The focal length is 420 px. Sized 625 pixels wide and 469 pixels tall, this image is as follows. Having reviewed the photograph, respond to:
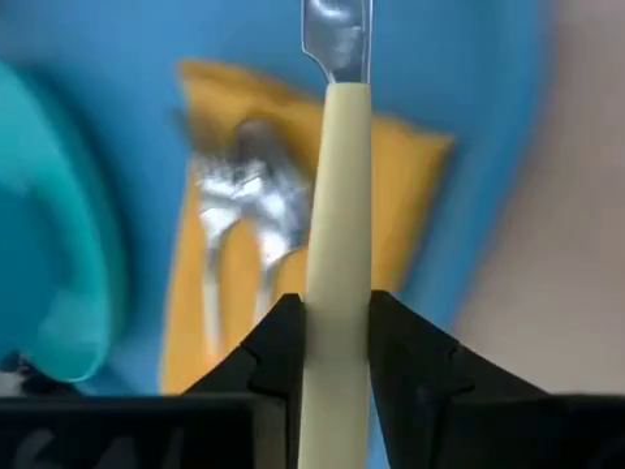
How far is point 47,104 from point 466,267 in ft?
0.831

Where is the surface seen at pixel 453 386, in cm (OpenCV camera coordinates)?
(2.0, 2.2, 6.1)

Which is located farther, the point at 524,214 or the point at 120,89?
the point at 120,89

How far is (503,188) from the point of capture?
0.461ft

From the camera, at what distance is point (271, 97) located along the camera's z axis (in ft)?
0.533

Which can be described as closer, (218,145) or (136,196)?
(218,145)

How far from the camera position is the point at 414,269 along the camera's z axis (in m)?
0.166

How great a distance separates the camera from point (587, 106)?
123mm

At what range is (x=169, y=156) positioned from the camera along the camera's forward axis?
22.6 cm

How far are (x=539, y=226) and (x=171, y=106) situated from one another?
0.175 m

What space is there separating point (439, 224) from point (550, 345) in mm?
56

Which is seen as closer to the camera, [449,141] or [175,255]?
[449,141]

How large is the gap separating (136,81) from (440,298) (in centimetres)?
18.9

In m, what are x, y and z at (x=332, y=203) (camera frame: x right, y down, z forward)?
(0.005, -0.007, 0.099)

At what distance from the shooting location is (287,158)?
16.4cm

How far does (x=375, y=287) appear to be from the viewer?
0.527 feet

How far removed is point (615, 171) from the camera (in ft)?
0.409

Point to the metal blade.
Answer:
(336, 31)
